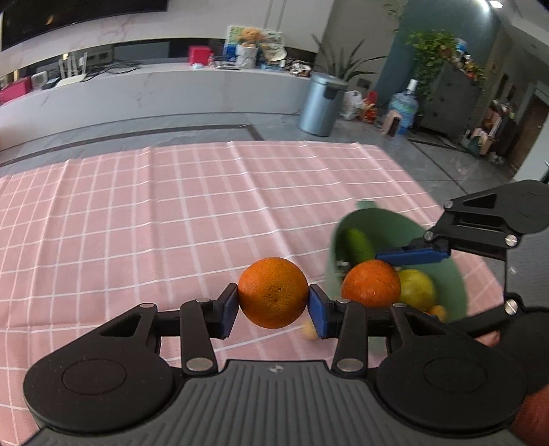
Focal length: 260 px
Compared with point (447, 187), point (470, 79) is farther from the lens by 32.1 centimetres.
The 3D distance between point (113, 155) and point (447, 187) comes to 205.2 centimetres.
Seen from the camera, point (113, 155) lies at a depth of 40.3 centimetres.
